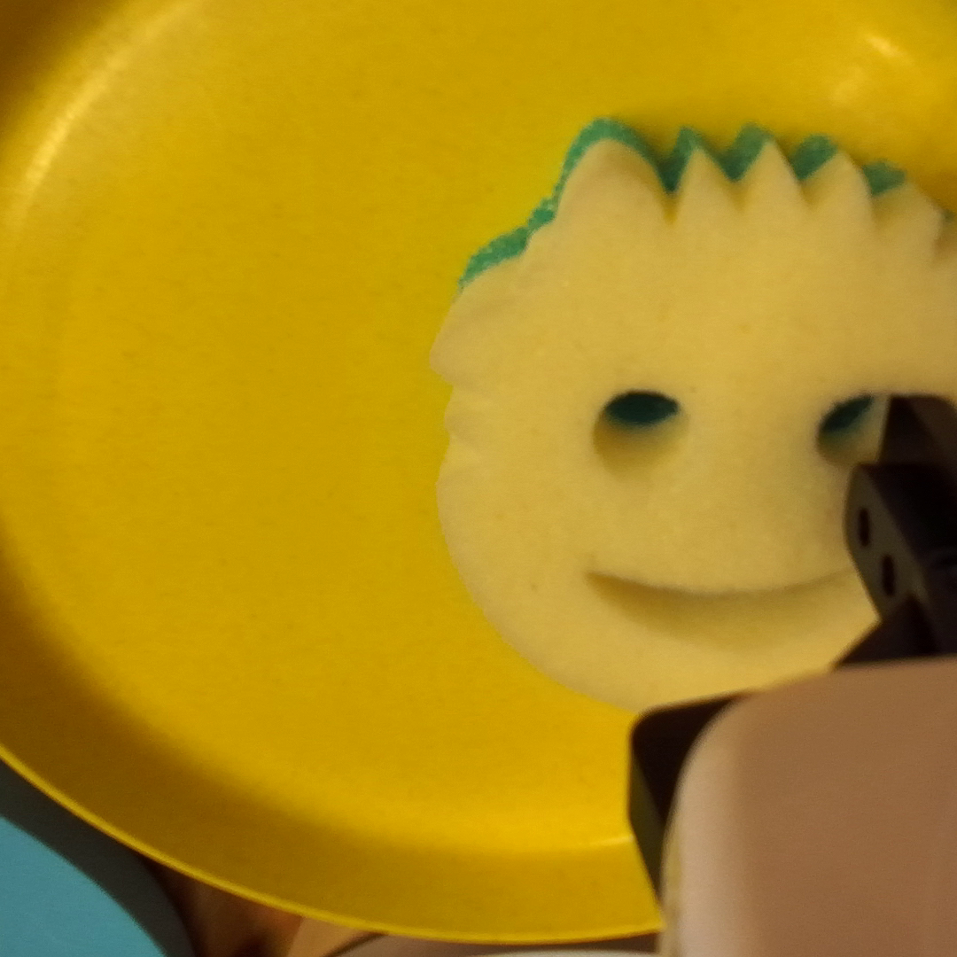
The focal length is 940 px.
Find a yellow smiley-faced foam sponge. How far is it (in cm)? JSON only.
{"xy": [732, 291], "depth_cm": 14.0}
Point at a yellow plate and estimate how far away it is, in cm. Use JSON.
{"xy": [159, 198], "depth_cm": 16.6}
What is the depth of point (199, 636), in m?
0.218
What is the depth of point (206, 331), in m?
0.179
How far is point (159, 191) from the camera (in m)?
0.165
